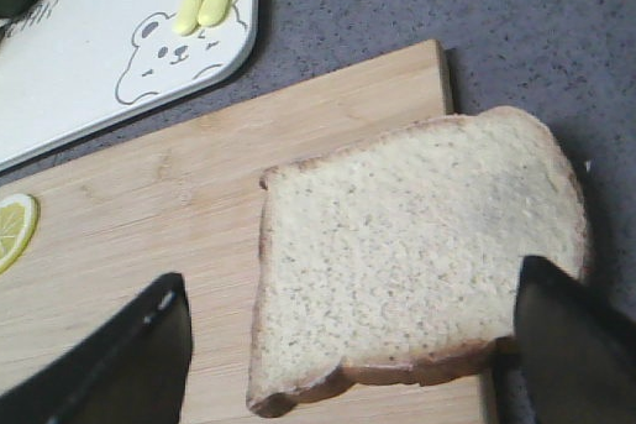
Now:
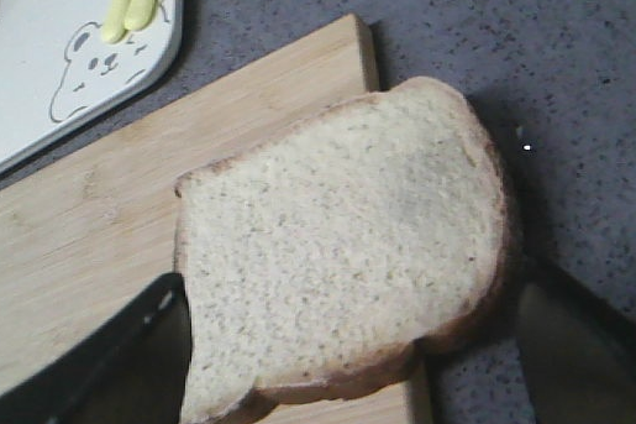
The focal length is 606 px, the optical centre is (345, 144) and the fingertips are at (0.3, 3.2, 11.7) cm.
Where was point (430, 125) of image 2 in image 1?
[515, 150]
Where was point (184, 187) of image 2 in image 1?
[270, 179]
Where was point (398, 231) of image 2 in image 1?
[482, 242]
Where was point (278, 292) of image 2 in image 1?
[364, 283]
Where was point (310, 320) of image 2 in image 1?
[396, 312]
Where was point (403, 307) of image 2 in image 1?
[486, 308]
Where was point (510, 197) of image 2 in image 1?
[590, 223]
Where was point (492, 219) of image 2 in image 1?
[573, 240]
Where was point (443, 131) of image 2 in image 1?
[528, 157]
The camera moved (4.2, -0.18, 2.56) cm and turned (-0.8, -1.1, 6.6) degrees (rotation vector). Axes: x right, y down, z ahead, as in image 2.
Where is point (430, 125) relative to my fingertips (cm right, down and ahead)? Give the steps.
Same point in image 1: (515, 150)
Lens distortion: small
With the camera's turn undone = (515, 150) rotated by (0.8, 1.1, -6.6) degrees = (527, 121)
Parallax in x = 527 − 430 = 97 px
Pixels from centre = 527 − 345 = 182 px
Depth = (focal length × move right − pixels from centre × move ahead) / parallax = (606 × 4.2 − 182 × 2.56) / 97 = (2545.2 − 465.92) / 97 = 2079.28 / 97 = 21.4 cm
Right of the camera = (x − centre x) × depth / focal length = (430 − 345) × 21.4 / 606 = 3.0 cm
Down from the camera = (y − centre y) × depth / focal length = (125 − 144) × 21.4 / 606 = -0.7 cm
From the fingertips = (right, down, depth) − fingertips = (3.0, -0.7, 21.4) − (0.3, 3.2, 11.7) = (2.7, -3.9, 9.7) cm
Would closing now pinch that exact spot? no
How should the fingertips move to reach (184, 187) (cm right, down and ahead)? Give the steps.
Same point in image 1: (270, 179)
Lens distortion: small
With the camera's turn undone = (270, 179) rotated by (0.8, 1.1, -6.6) degrees = (286, 178)
Parallax in x = 286 − 184 = 102 px
Pixels from centre = 286 − 345 = -59 px
Depth = (focal length × move right − pixels from centre × move ahead) / parallax = (606 × 4.2 − (-59) × 2.56) / 102 = (2545.2 − (-151.04)) / 102 = 2696.24 / 102 = 26.4 cm
Right of the camera = (x − centre x) × depth / focal length = (184 − 345) × 26.4 / 606 = -7.0 cm
Down from the camera = (y − centre y) × depth / focal length = (187 − 144) × 26.4 / 606 = 1.9 cm
From the fingertips = (right, down, depth) − fingertips = (-7.0, 1.9, 26.4) − (0.3, 3.2, 11.7) = (-7.3, -1.3, 14.7) cm
Would closing now pinch that exact spot? no
